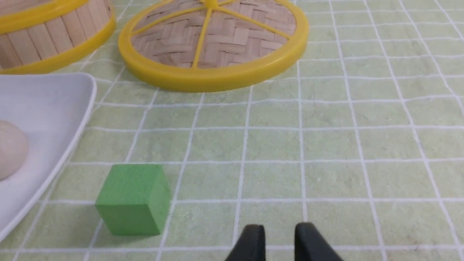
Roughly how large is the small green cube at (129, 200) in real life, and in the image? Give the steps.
True span ≈ 4.9 cm
Edge pixels: (96, 200), (170, 200)
Span in the image = 170 − 96 = 74 px
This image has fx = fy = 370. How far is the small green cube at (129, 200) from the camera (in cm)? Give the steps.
Distance from the camera = focal length × true span ÷ span in the image = 370 × 4.9 ÷ 74 = 24.5 cm
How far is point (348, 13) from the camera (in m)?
0.506
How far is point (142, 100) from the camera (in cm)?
37.2
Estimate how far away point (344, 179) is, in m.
0.286
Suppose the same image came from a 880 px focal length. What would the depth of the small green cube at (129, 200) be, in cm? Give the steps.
Distance from the camera = focal length × true span ÷ span in the image = 880 × 4.9 ÷ 74 = 58.3 cm
